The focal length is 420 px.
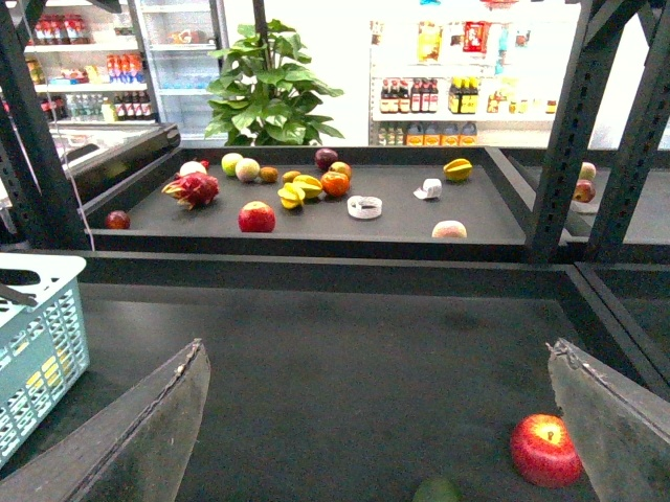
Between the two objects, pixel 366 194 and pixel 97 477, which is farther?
pixel 366 194

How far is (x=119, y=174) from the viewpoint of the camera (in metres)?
1.275

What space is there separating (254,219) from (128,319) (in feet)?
1.238

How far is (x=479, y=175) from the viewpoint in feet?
4.655

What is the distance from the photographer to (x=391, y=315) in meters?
0.785

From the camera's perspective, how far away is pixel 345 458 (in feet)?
1.772

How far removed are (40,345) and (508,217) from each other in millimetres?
1068

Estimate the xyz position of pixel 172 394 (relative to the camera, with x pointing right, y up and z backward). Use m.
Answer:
(-0.032, -0.027, -0.080)

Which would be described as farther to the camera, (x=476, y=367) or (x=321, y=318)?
(x=321, y=318)

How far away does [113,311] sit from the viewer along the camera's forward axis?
81.0 centimetres

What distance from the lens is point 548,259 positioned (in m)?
0.832

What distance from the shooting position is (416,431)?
57.0 centimetres

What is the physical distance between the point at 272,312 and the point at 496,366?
0.409 meters

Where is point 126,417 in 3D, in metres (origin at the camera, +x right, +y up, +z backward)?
(-0.036, -0.028, -0.072)

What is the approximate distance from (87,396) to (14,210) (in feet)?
1.862

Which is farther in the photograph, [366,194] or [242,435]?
[366,194]

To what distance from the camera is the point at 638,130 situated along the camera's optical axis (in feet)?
2.311
